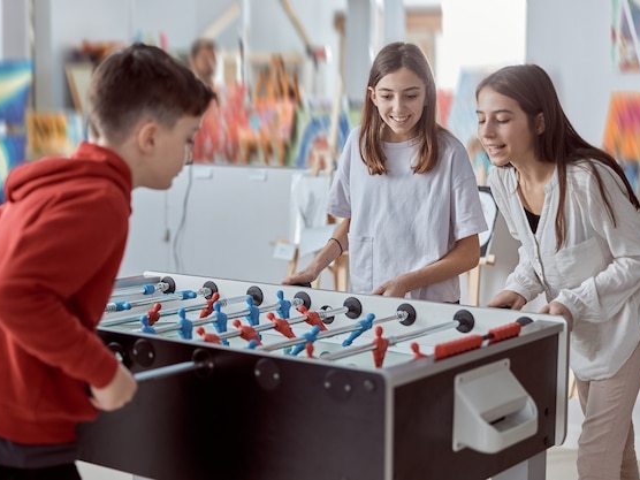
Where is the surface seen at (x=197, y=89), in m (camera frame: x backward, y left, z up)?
(-1.61, 0.20, 0.24)

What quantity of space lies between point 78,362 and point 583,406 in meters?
1.56

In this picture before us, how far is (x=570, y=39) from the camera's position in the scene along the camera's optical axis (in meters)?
3.94

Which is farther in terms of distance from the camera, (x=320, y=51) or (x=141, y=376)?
(x=320, y=51)

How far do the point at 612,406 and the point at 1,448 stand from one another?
1.45 metres

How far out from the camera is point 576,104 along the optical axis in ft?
12.9

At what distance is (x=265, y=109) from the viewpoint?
5393 mm

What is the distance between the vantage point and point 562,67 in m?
3.95

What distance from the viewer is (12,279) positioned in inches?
51.9

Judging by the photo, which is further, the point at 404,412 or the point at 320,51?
the point at 320,51

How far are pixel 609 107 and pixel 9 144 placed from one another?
377cm

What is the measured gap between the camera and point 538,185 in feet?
8.05

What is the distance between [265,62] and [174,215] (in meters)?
1.08

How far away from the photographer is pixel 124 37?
20.2ft

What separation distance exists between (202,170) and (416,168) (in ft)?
10.6

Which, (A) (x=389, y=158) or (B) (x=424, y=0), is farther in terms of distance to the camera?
(B) (x=424, y=0)

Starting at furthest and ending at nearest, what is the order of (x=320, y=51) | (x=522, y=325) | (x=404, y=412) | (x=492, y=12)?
1. (x=320, y=51)
2. (x=492, y=12)
3. (x=522, y=325)
4. (x=404, y=412)

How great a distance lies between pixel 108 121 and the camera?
1.55 meters

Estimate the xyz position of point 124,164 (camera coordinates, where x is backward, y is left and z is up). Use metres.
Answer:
(-1.51, 0.30, 0.12)

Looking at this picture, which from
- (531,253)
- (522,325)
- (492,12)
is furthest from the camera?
(492,12)

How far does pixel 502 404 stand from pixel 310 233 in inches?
116

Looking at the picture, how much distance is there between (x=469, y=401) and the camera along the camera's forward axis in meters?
1.70

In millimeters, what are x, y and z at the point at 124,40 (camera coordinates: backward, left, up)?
(-6178, 1215, 1240)
